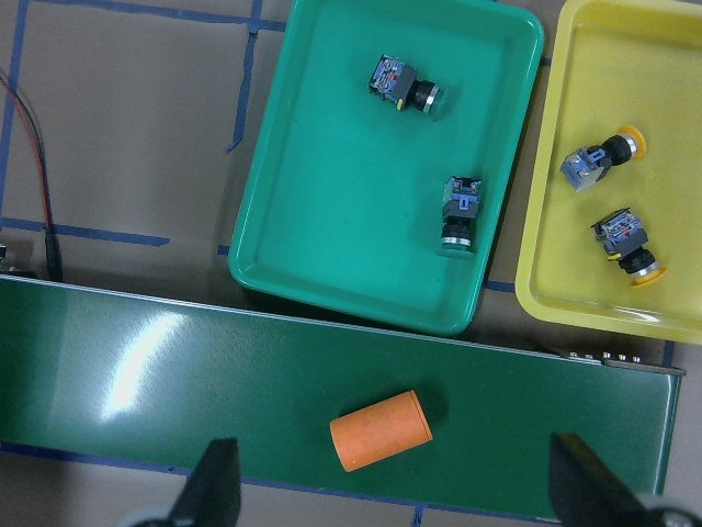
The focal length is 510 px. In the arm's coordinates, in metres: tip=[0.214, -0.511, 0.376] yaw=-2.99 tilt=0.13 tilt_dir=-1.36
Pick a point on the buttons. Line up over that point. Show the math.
Buttons: at (460, 214)
Going straight down, the gripper lands at: (370, 339)
Offset right in the picture: about 0.089 m
Offset up in the picture: about 0.117 m
Picture right, in the arm's axes = (cos(yaw), sin(yaw)) = (cos(-2.99), sin(-2.99)) = (-0.989, -0.151)
Picture up, in the arm's axes = (-sin(yaw), cos(yaw)) = (0.151, -0.989)
Move = offset right * picture right + offset up * picture up = 0.089 * (-0.989, -0.151) + 0.117 * (0.151, -0.989) = (-0.070, -0.129) m
Goal = tip + move = (0.214, -0.511) + (-0.070, -0.129) = (0.144, -0.640) m
Length of the move = sqrt((-0.070)^2 + (-0.129)^2) = 0.147 m
Lined up before the move (within 0.02 m)? 0.147 >= 0.02, so no
